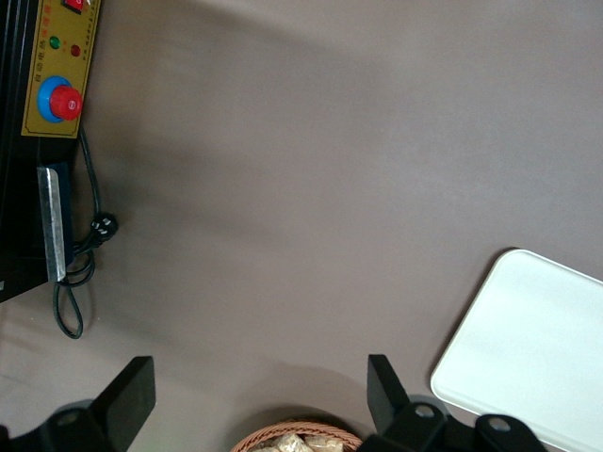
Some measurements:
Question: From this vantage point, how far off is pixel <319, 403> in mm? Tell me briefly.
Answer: Pixel <319, 403> has a depth from the camera of 567 mm.

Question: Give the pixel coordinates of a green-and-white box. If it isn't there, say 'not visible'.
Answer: not visible

